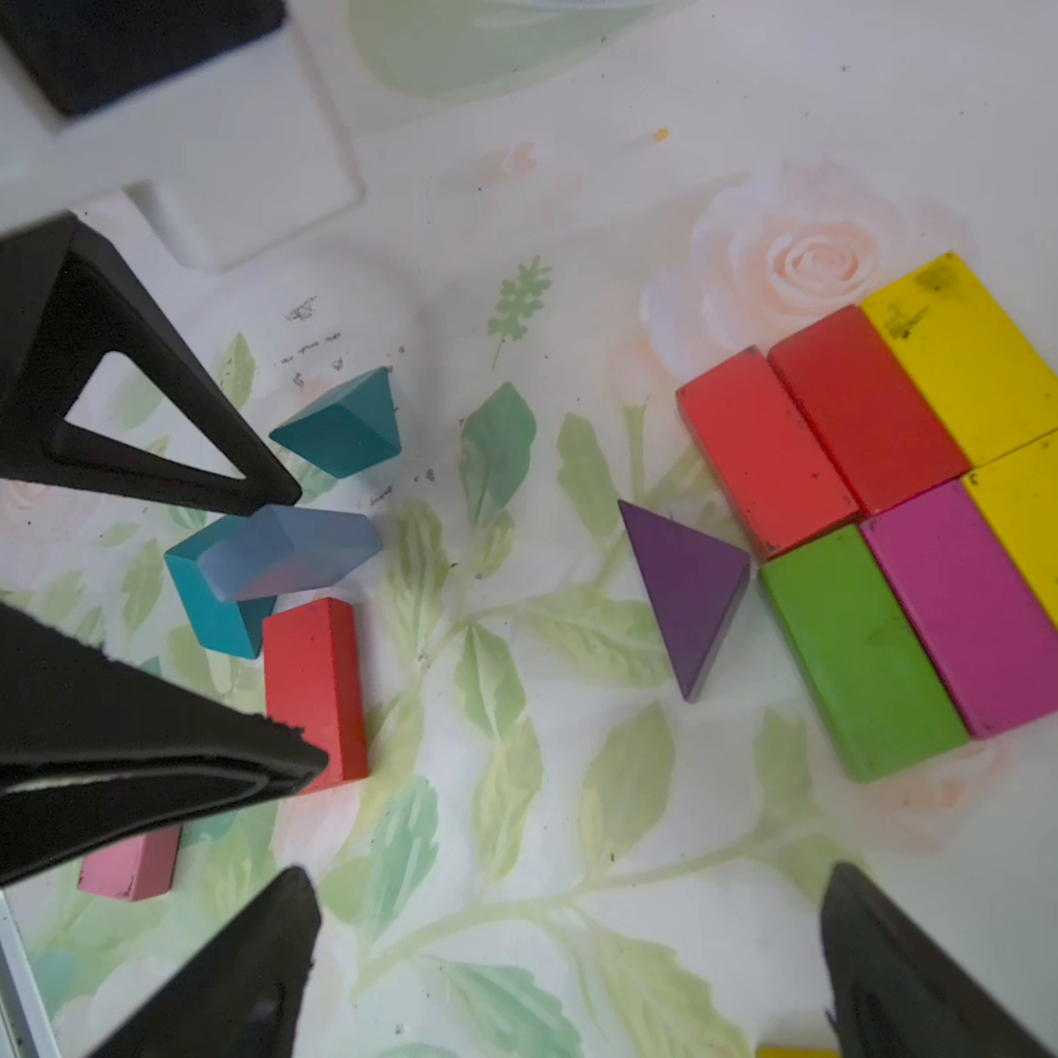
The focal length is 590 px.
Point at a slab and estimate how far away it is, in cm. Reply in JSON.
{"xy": [996, 648], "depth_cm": 15.3}
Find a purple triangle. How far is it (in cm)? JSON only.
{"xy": [696, 570], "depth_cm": 16.4}
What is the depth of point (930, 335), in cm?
17.5
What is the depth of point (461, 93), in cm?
27.3
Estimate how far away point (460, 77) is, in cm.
27.6
